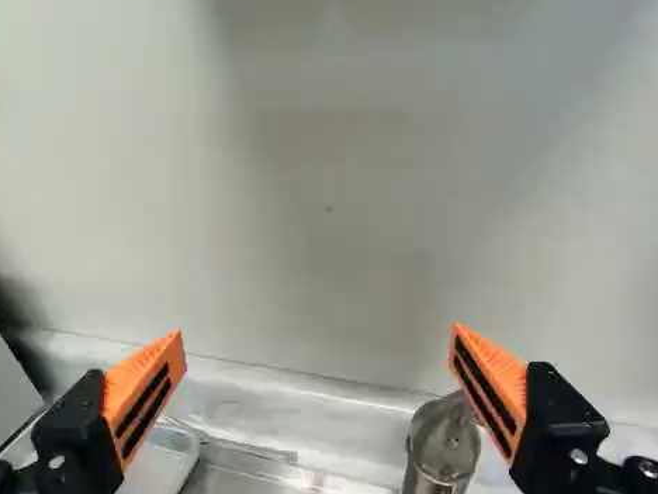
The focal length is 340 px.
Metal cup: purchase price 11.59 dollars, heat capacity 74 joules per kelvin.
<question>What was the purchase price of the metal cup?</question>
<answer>11.59 dollars</answer>
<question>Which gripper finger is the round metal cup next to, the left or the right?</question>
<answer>The cup is next to the right gripper finger.</answer>
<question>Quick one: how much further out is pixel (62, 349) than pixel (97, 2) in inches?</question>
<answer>Around 7.1 inches</answer>
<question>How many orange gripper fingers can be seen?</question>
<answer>There are two orange gripper fingers.</answer>
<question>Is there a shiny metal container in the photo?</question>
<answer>Yes, there is a shiny metal container near the bottom.</answer>
